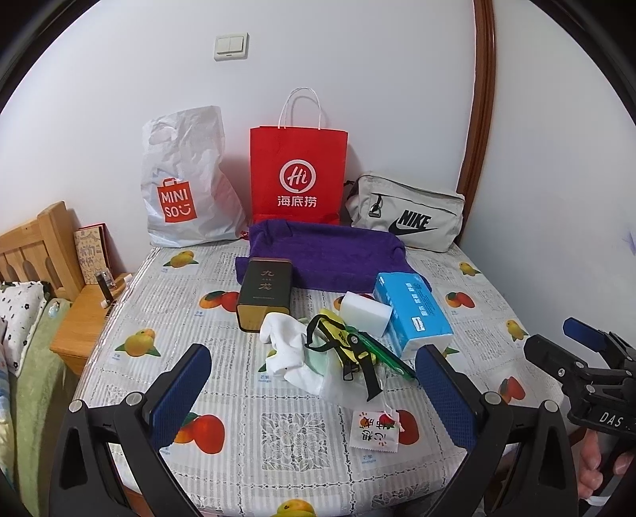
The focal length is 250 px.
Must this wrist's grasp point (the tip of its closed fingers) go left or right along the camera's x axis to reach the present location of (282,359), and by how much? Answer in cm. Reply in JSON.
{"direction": "left", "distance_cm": 3.7}

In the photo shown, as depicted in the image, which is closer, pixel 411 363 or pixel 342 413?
pixel 342 413

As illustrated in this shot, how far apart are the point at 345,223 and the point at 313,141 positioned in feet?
0.95

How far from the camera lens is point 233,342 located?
355 mm

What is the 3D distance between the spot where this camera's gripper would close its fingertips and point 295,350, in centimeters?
16.7

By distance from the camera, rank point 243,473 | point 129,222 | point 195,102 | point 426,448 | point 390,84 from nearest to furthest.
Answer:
point 243,473 < point 426,448 < point 195,102 < point 390,84 < point 129,222

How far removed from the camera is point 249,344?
35.5 cm

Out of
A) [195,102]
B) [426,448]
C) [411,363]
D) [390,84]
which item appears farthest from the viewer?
[390,84]

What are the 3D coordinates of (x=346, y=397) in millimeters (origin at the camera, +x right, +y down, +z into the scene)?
(44, 161, 296)

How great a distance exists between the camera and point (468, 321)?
0.43 meters

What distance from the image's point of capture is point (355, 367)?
29.4cm

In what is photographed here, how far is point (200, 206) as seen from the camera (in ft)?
1.55

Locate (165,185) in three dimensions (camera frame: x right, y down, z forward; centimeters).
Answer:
(-31.3, -19.2, 42.2)

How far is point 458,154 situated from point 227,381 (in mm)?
939

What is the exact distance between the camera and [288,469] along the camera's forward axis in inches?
8.33

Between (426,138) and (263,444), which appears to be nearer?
(263,444)

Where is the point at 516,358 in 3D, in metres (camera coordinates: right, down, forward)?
(0.404, 0.163, 0.340)

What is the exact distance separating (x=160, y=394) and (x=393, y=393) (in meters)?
0.31

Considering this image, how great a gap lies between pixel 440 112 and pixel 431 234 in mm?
428

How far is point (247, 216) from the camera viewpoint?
666mm

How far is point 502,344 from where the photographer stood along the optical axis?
0.37 metres

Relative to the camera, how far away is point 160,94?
435mm

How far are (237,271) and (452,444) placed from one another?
1.519 feet

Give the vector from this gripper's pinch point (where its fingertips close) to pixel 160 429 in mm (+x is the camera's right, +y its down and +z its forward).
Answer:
(-51, 16, -73)

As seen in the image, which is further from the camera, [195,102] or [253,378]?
[195,102]

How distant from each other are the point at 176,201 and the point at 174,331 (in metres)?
0.28

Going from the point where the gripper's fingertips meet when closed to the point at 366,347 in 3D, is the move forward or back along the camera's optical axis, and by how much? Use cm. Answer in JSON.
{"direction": "forward", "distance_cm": 18.0}
